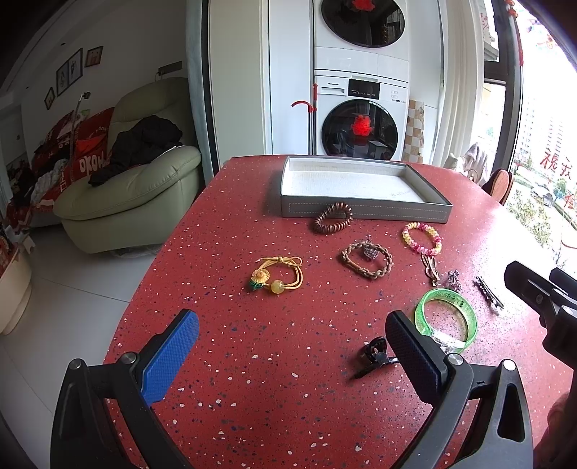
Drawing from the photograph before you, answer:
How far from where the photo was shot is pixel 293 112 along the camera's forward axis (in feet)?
3.91

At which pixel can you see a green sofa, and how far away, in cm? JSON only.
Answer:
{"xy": [130, 194], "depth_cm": 80.4}

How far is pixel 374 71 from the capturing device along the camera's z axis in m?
0.94

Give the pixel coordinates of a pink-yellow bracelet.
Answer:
(422,238)

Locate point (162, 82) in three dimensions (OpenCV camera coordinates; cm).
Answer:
(-89.4, -114.9, 103.8)

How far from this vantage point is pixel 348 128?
3.925ft

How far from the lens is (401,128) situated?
115.6 centimetres

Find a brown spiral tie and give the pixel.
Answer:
(333, 218)

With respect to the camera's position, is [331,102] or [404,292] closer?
[404,292]

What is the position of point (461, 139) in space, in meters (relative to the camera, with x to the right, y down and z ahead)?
(0.991, -0.620, 0.894)

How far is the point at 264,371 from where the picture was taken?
15.9 cm

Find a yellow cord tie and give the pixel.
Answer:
(278, 276)

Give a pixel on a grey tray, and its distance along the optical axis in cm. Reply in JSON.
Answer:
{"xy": [361, 209], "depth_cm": 31.6}

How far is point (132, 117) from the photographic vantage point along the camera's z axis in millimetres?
1069

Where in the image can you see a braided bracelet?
(368, 259)

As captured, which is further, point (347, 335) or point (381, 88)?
point (381, 88)

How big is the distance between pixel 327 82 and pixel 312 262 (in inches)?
49.34

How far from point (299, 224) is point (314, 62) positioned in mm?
1211

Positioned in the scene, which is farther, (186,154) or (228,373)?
(186,154)

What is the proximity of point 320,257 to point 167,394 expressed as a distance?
0.723 feet

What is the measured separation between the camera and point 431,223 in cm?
32.1

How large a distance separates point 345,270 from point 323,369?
119 millimetres

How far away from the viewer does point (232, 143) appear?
104.0cm
